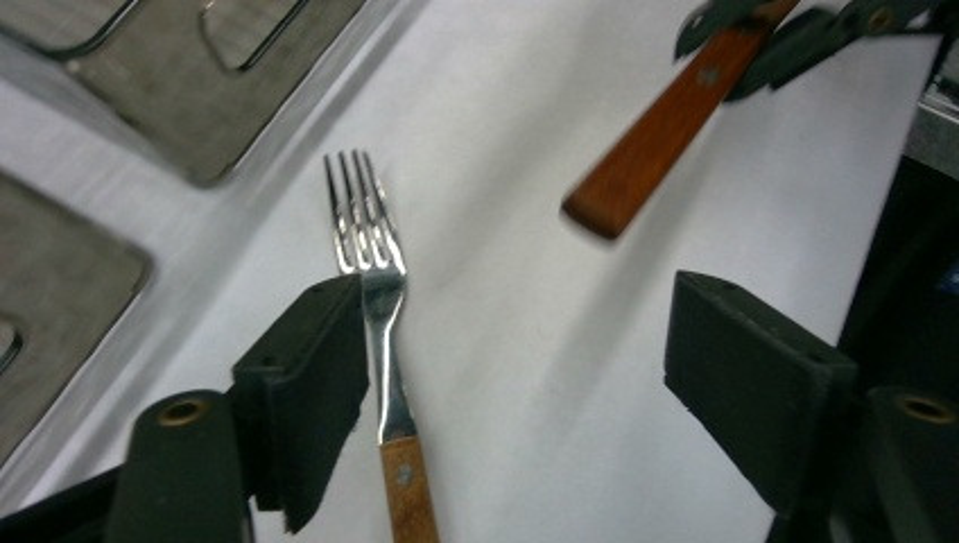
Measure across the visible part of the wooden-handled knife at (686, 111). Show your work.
Actual size ≈ 1.3 cm
Opposite edges: (665, 92), (702, 126)
Size in pixels = √((702 − 665)² + (126 − 92)²) = 50 px
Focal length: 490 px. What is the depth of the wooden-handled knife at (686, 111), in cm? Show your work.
Depth = focal length × actual size ÷ size in pixels = 490 × 1.3 ÷ 50 = 12.7 cm
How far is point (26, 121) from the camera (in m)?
0.196
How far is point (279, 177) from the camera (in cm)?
19.6
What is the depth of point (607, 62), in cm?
22.2
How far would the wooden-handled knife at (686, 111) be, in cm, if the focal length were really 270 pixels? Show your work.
Depth = focal length × actual size ÷ size in pixels = 270 × 1.3 ÷ 50 = 7.0 cm
